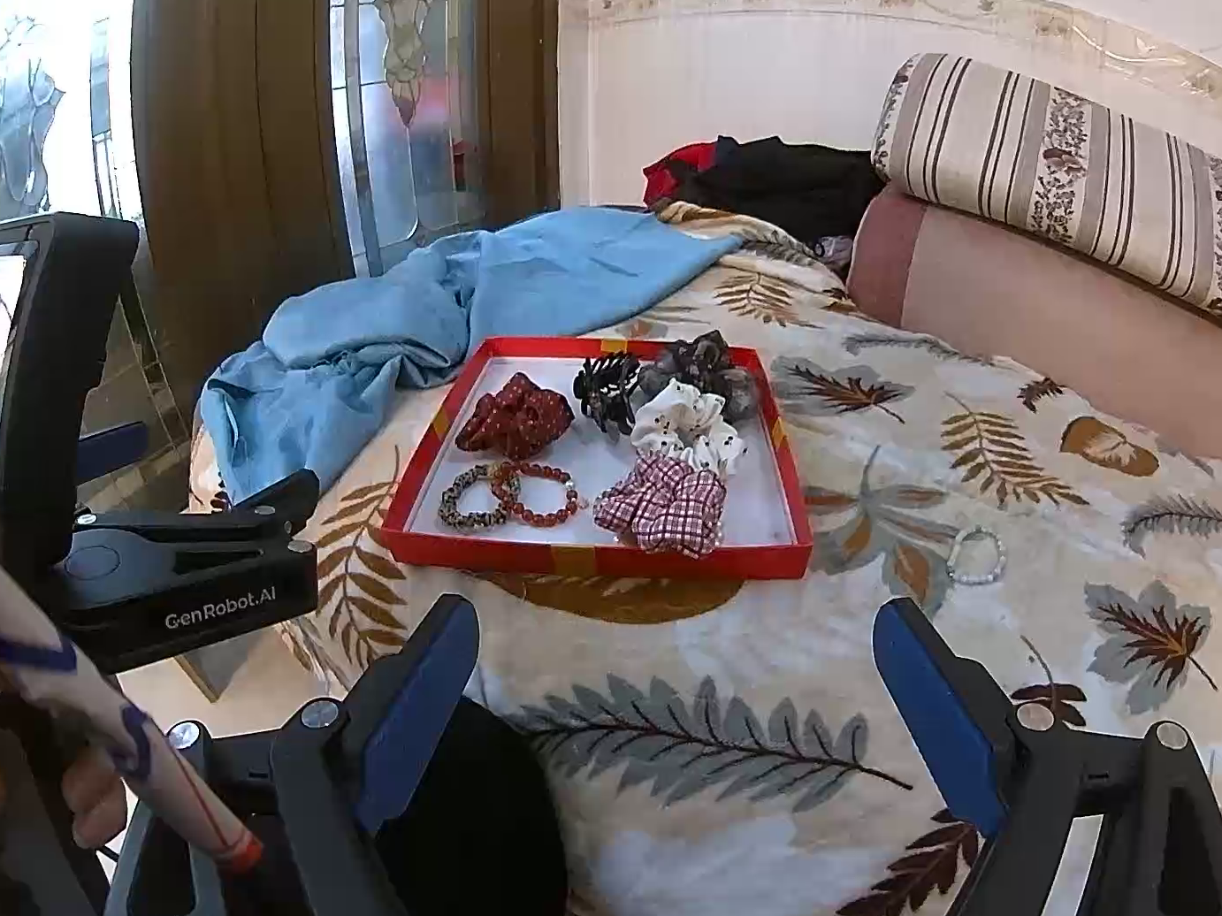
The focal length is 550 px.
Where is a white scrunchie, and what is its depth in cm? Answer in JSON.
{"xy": [683, 425], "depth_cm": 38.5}
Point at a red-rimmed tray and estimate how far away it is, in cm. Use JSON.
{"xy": [550, 357], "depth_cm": 51.3}
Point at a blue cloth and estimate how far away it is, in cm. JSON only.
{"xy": [309, 393], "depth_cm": 40.5}
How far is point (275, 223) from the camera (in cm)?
75.8
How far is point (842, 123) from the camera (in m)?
0.873
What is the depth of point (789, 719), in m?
0.247
